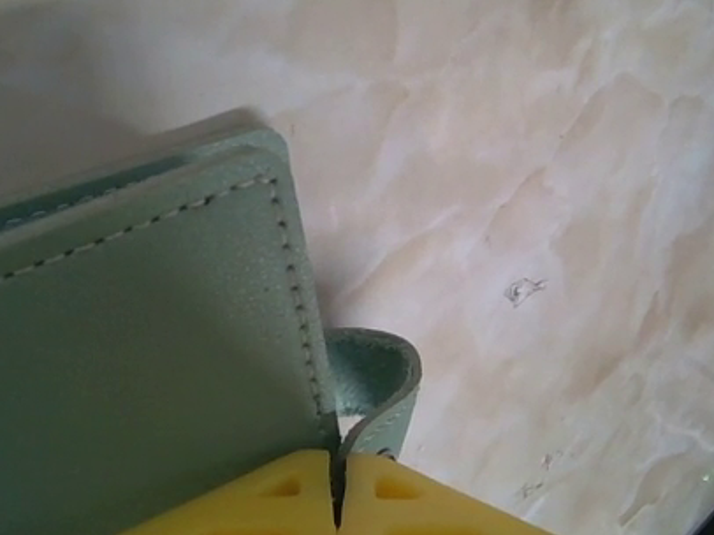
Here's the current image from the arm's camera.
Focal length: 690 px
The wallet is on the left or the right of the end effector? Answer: left
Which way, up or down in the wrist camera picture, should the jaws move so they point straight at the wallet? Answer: up
